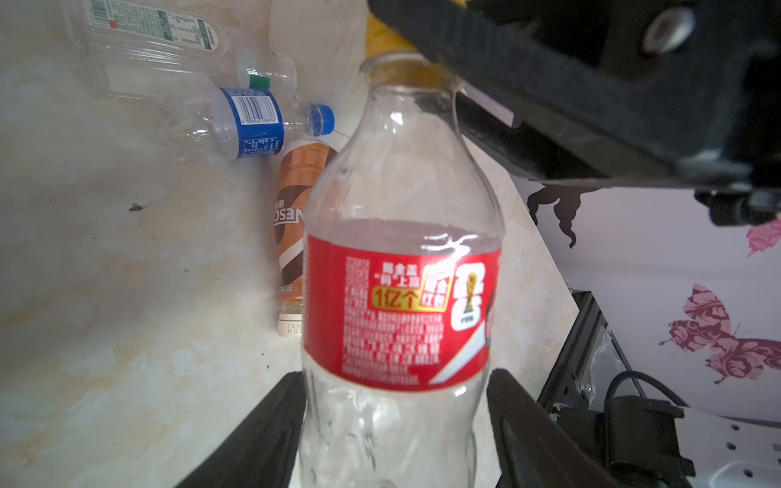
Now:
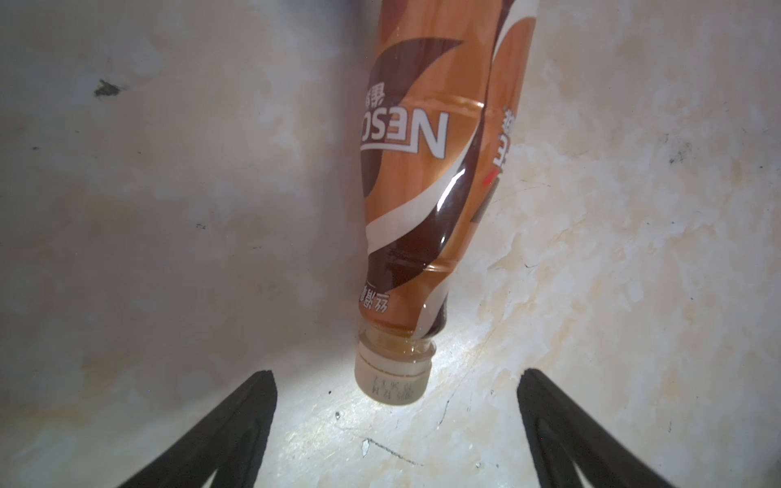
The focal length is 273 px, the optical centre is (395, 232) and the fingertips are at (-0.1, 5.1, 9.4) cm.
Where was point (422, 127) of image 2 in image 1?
[299, 214]
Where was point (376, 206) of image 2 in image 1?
[283, 247]
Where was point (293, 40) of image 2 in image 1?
[235, 180]
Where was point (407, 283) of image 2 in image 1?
[299, 277]
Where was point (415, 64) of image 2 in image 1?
[295, 193]
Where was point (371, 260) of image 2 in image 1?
[282, 271]
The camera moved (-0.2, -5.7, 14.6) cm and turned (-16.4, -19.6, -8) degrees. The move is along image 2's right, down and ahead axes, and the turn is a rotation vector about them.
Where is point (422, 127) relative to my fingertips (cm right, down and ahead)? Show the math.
Match in image 1: (299, 214)
Lens distortion: small
Without the rotation = (299, 214) rotated by (16.4, 19.6, 8) degrees = (402, 128)
Parallax in x = 402 - 422 = -20 px
Pixels from centre = 402 - 395 = 7 px
Depth = (focal length * move right - pixels from centre * move ahead) / parallax = (273 * (-0.2) - 7 * 14.6) / (-20) = (-54.6 - 102.2) / (-20) = -156.8 / (-20) = 7.8 cm
Right of the camera: about 0.8 cm
Down from the camera: about -2.8 cm
From the fingertips = (right, down, depth) - fingertips = (0.8, -2.8, 7.8) - (-0.1, 5.1, 9.4) = (0.9, -7.9, -1.6) cm
Between the fingers? no
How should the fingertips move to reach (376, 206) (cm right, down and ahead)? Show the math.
Match in image 1: (283, 247)
Lens distortion: small, but non-square pixels can throw off triangulation
Estimated depth: about 9.8 cm
Right of the camera = (x - centre x) * depth / focal length = (376 - 395) * 9.8 / 273 = -0.7 cm
Down from the camera = (y - centre y) * depth / focal length = (206 - 232) * 9.8 / 273 = -0.9 cm
From the fingertips = (right, down, depth) - fingertips = (-0.7, -0.9, 9.8) - (-0.1, 5.1, 9.4) = (-0.6, -6.0, 0.4) cm
Between the fingers? no
